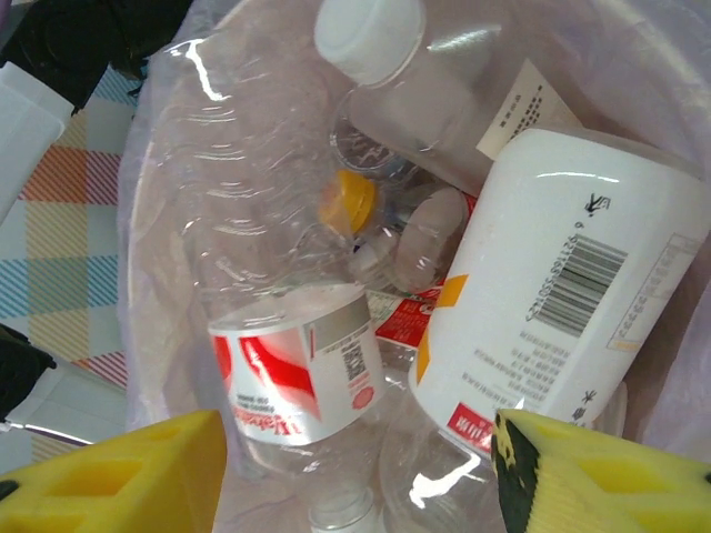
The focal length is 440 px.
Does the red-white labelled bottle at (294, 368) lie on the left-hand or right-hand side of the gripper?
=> left
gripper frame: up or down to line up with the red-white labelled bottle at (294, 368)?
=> down
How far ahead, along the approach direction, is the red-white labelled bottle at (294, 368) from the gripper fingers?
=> 64 millimetres
